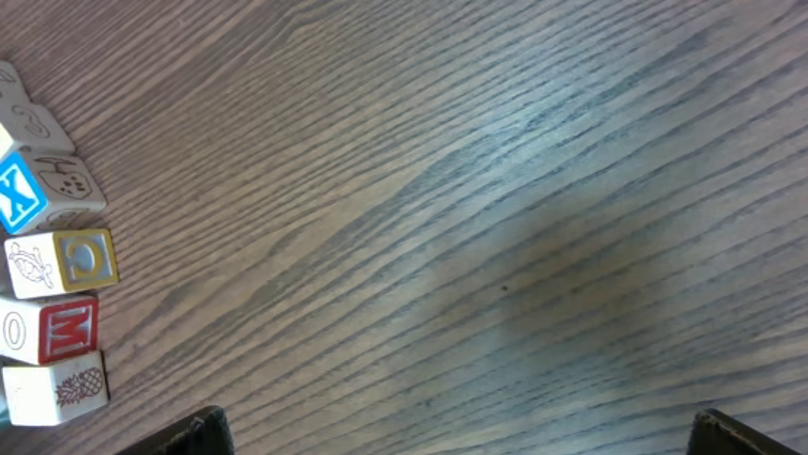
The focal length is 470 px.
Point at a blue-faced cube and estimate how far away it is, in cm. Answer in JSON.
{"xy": [47, 191], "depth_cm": 22.0}
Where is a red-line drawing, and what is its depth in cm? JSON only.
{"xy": [83, 385], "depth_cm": 24.7}
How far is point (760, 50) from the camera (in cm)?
17.6
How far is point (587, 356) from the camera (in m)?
0.20
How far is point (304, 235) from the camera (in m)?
0.23
